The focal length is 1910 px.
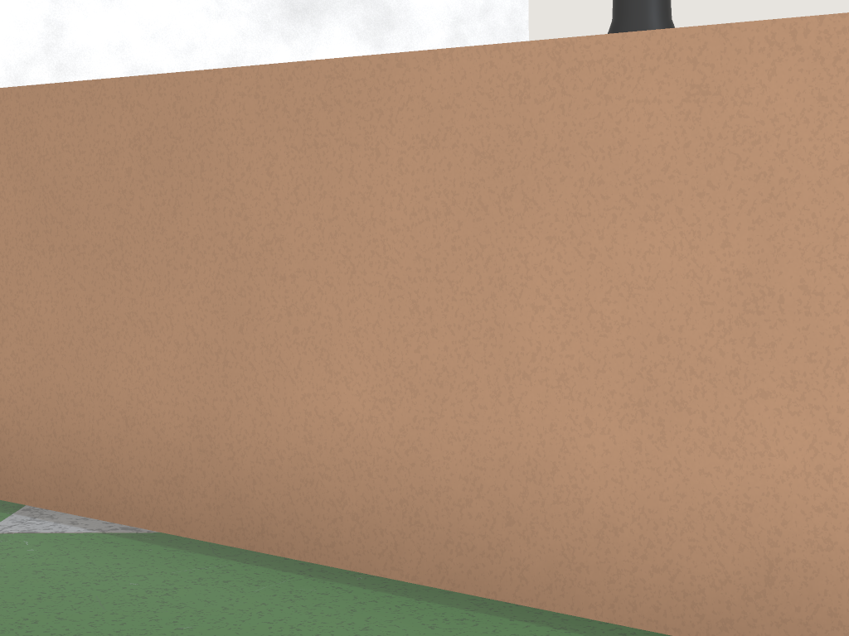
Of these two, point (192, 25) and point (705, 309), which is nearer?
point (705, 309)

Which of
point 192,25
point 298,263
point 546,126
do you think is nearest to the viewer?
point 546,126

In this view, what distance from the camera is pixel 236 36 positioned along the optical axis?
1.235 metres

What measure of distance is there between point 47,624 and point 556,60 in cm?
15.8

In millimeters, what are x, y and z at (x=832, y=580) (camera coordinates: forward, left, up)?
(352, -75, -49)

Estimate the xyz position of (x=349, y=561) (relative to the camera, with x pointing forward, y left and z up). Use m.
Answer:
(0.449, 0.018, -0.057)

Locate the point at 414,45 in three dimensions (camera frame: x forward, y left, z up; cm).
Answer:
(128.9, 0.6, 18.4)

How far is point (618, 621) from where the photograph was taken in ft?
1.279

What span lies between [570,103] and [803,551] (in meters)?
0.103

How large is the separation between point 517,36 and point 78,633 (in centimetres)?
97.6

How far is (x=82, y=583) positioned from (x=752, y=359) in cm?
17.0

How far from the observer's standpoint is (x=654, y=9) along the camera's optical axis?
1009mm

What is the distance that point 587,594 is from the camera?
1.297ft

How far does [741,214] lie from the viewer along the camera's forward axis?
1.186ft

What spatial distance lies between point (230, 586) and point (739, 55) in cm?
16.9

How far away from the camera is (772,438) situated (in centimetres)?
35.9

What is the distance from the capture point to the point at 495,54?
0.405 meters

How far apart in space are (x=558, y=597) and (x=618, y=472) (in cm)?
3.3

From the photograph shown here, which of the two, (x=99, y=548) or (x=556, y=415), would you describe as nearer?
(x=556, y=415)

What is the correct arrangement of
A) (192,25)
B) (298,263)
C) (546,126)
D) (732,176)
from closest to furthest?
1. (732,176)
2. (546,126)
3. (298,263)
4. (192,25)

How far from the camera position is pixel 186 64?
122.2cm

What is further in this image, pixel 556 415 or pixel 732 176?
pixel 556 415

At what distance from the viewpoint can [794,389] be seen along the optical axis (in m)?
0.355
